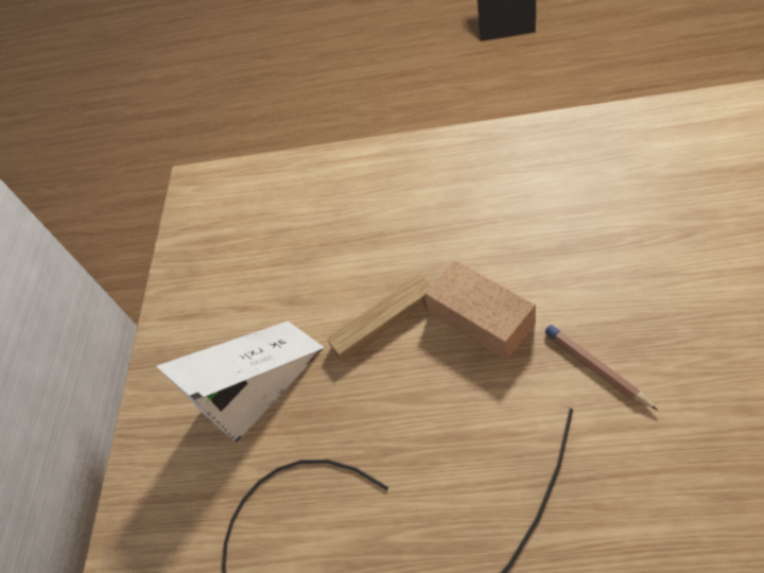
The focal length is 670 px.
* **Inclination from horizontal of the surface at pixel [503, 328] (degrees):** 0 deg
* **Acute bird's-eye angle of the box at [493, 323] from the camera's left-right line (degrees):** 41 deg
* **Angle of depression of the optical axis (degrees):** 54 deg
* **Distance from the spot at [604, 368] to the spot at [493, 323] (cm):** 10.4 centimetres
